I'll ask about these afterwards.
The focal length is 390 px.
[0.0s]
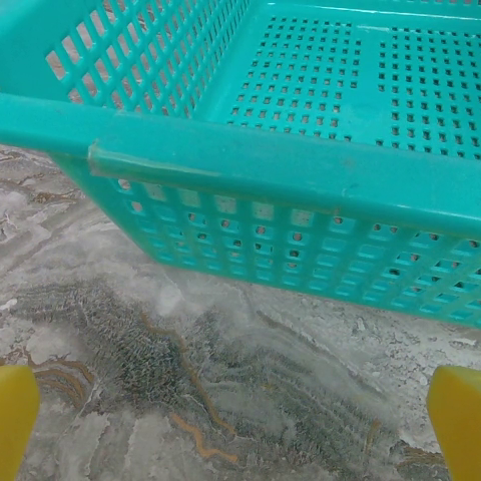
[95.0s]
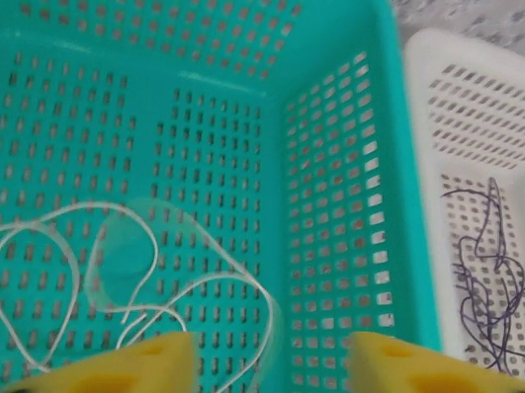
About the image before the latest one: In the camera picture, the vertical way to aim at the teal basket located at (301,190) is up.
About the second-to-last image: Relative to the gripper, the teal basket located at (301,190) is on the right.
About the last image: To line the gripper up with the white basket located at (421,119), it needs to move 8.5 centimetres to the right.
